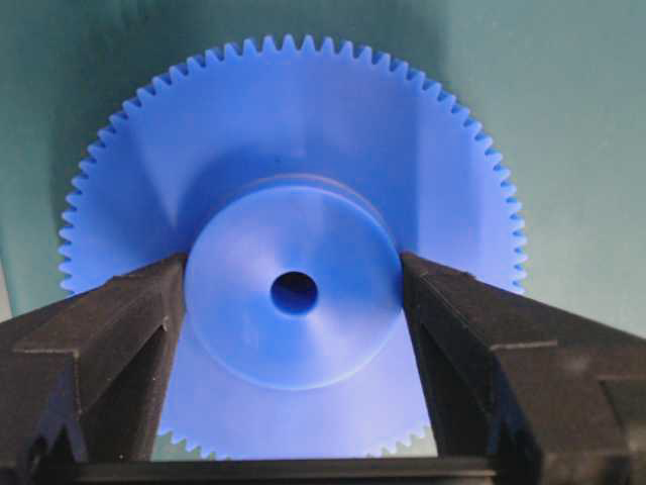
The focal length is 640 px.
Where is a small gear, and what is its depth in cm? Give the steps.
Position in the image: (290, 164)
Opposite edges: (178, 66), (421, 429)
Apparent size = sqrt((421 - 178)^2 + (429 - 66)^2) = 437 px
Physical size: about 11.6 cm
Distance from the camera = focal length * physical size / apparent size = 640 * 11.6 / 437 = 17.0 cm
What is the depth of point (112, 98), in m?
0.17
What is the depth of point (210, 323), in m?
0.16
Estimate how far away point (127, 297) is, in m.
0.13
